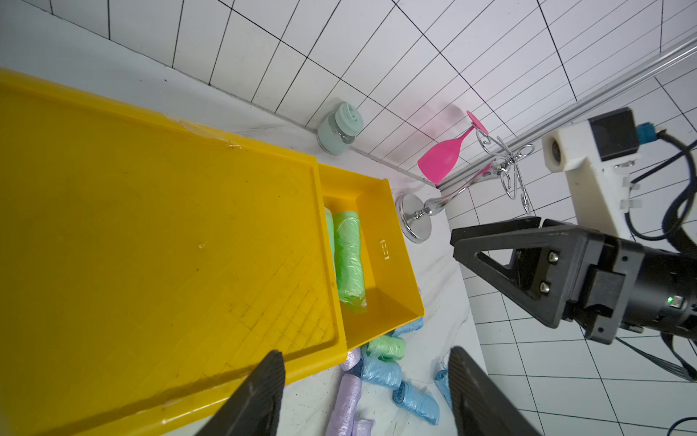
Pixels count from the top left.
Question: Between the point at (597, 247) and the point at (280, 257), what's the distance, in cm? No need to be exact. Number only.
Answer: 22

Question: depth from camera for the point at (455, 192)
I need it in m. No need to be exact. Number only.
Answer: 0.64

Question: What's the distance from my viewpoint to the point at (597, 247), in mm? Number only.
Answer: 158

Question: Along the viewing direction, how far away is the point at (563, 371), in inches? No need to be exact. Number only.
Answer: 26

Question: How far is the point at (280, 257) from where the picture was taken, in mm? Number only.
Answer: 197

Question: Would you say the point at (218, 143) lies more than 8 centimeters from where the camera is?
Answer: Yes.

